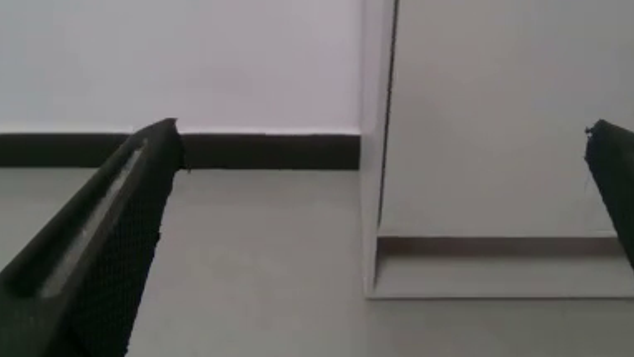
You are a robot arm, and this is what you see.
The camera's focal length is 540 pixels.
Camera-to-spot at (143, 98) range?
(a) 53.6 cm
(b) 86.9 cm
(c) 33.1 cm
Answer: b
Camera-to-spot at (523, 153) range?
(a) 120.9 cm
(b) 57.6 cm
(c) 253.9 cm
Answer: b
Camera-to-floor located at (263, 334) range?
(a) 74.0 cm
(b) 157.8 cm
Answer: a
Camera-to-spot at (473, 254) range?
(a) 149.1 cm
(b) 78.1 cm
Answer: b
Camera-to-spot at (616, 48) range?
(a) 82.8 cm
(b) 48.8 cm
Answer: b
